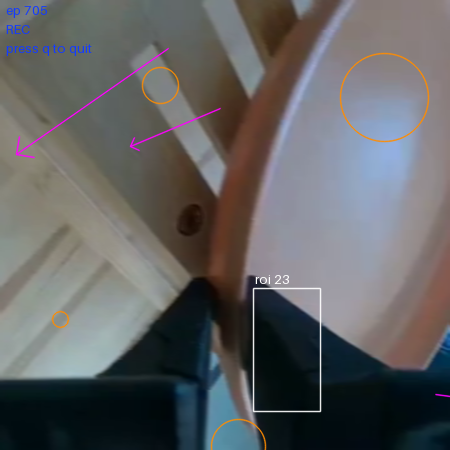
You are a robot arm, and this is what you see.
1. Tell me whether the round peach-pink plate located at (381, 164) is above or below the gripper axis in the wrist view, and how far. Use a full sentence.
To line the gripper up with the round peach-pink plate located at (381, 164) in its own frame, it must move 2.2 cm up.
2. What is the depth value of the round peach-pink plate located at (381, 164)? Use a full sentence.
The estimated depth of the round peach-pink plate located at (381, 164) from the camera is 16.1 cm.
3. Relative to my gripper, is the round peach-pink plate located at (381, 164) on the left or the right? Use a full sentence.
Aligning the TCP with the round peach-pink plate located at (381, 164) requires a shift to the right.
